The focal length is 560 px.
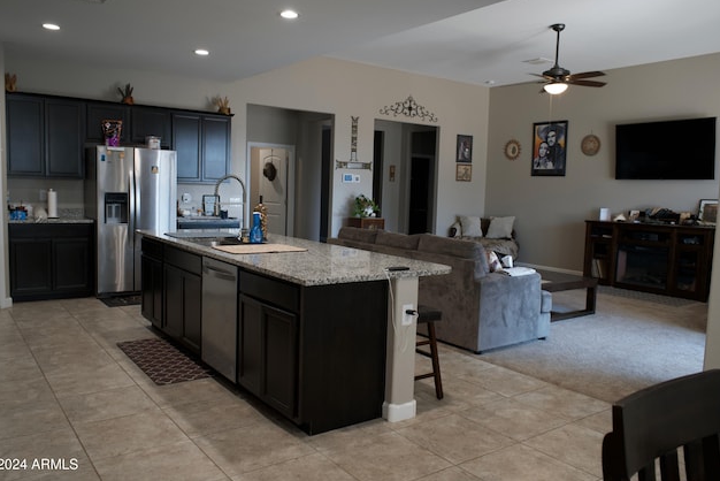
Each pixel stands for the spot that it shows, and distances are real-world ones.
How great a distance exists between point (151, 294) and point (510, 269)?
10.3 feet

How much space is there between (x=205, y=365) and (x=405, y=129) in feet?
25.6

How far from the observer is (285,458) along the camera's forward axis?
2.72 m

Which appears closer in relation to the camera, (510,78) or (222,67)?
(222,67)

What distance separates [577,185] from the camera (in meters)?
8.96

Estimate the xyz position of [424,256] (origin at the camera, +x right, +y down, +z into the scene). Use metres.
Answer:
(0.57, 0.14, 4.86)

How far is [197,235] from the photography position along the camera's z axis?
4.67 metres

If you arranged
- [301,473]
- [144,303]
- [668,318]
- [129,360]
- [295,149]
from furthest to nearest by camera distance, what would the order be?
1. [295,149]
2. [668,318]
3. [144,303]
4. [129,360]
5. [301,473]

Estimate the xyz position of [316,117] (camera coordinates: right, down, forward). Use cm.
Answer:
(-74, -210, 961)

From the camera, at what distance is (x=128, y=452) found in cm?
273

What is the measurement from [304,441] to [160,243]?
2.40 meters

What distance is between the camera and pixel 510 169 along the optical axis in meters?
10.1

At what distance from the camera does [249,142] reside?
916 cm

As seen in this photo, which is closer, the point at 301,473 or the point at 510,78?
the point at 301,473

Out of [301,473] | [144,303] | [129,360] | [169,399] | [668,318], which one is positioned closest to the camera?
[301,473]

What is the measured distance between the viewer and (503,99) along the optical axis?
10.2 metres

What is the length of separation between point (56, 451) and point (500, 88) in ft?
30.6

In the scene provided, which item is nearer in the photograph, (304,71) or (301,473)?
(301,473)

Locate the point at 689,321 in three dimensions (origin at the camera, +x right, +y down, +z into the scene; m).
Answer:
(3.57, 0.88, 6.04)

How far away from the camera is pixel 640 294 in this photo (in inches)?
302

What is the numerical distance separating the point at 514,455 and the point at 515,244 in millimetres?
7059

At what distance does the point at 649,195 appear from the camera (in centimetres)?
805

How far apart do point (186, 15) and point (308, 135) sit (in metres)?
5.39
